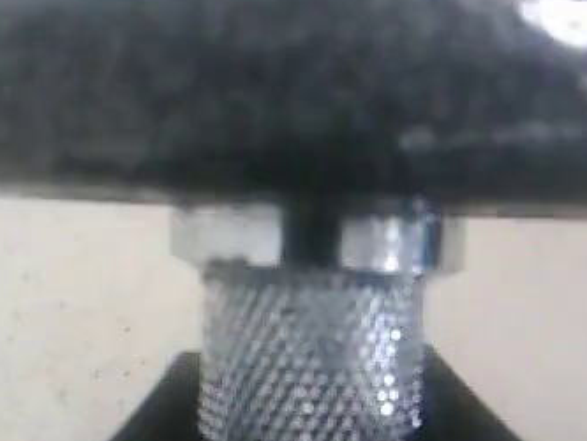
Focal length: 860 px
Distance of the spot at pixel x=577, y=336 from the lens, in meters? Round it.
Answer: 0.18
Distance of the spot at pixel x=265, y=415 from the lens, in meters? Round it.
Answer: 0.09
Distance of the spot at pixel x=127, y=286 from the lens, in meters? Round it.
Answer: 0.18
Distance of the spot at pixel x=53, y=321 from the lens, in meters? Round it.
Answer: 0.18
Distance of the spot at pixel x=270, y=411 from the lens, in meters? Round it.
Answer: 0.09
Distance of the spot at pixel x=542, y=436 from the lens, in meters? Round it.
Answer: 0.17
